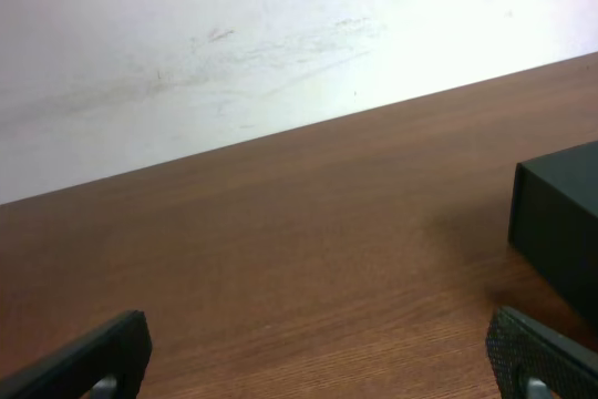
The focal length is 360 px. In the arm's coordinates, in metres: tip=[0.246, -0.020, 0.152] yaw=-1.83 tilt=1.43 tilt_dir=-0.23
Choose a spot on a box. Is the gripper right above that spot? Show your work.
Box: pixel (591, 220)
Going straight down, the gripper lands: below the picture
Error right in the picture ~ 0.154 m
Error up in the picture ~ 0.116 m
Picture right, in the arm's axes = (cos(yaw), sin(yaw)) = (cos(-1.83), sin(-1.83)) = (-0.256, -0.967)
Picture up, in the arm's axes = (-sin(yaw), cos(yaw)) = (0.967, -0.256)
Move = error right * picture right + error up * picture up = 0.154 * (-0.256, -0.967) + 0.116 * (0.967, -0.256) = (0.073, -0.179) m
Target = tip + move = (0.246, -0.020) + (0.073, -0.179) = (0.319, -0.199) m
Distance to move = sqrt(0.073**2 + (-0.179)**2) = 0.193 m
Lined up (within 0.02 m)? 0.193 >= 0.02, so no
